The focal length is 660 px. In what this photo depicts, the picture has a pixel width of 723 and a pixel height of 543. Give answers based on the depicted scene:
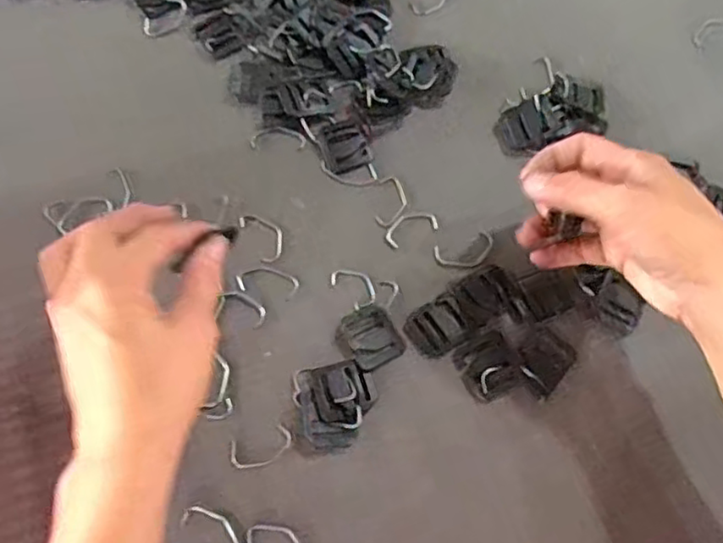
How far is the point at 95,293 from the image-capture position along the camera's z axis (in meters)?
0.289

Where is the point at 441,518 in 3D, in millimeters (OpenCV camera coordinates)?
(44, 135, 359)

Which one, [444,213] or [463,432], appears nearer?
[463,432]

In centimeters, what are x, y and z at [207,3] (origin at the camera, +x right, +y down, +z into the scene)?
(-11.0, -19.2, 47.7)

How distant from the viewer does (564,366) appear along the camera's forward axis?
38.5 cm

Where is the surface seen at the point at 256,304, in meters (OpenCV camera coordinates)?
(-0.063, 0.020, 0.396)

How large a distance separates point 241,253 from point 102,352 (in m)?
0.142

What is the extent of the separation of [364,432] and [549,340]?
122 mm

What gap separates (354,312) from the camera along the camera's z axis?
395mm

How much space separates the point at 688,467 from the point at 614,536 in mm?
58

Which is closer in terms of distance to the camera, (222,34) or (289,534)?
(289,534)

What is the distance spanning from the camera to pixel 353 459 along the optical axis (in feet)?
1.198

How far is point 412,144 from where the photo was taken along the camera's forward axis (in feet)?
1.427

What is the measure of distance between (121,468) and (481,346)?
21.0 centimetres

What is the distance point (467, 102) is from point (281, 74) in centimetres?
12.8

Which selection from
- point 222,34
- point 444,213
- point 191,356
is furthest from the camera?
point 222,34

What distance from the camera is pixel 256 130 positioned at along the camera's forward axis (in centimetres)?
44.1

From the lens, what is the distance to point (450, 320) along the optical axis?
0.392 m

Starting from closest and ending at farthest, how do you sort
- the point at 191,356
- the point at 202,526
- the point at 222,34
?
the point at 191,356 < the point at 202,526 < the point at 222,34

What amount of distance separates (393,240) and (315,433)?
127mm

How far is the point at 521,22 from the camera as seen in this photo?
479 mm

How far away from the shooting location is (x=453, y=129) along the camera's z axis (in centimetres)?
43.8

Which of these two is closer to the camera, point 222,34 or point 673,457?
point 673,457
